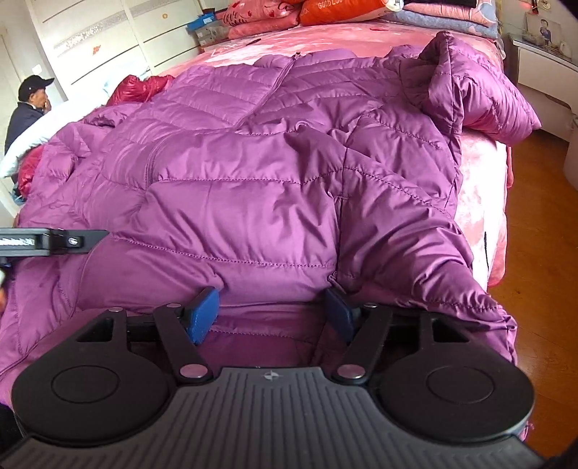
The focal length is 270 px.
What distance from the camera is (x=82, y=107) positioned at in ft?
5.269

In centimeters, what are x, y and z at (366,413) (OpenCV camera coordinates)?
(1.8, 3.7, 4.6)

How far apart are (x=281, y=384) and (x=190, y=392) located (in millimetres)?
21

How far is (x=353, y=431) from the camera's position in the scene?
0.138 feet

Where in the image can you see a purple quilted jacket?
[274,187]

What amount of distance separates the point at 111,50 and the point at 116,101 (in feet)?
6.679

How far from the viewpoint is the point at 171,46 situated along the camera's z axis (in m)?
1.862

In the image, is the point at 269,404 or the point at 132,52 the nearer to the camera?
the point at 269,404

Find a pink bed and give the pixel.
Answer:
(477, 173)

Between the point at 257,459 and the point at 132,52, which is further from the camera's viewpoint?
the point at 132,52

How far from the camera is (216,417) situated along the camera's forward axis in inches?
1.79

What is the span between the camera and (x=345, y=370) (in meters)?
0.059

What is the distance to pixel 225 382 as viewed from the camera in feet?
0.183

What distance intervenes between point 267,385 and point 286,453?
0.74 inches

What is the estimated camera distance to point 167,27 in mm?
1728

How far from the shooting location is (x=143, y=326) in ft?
0.263

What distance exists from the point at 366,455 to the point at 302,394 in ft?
0.068

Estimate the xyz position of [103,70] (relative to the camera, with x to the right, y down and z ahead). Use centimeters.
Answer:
(-154.4, -144.0, 156.9)

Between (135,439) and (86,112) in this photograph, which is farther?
(86,112)
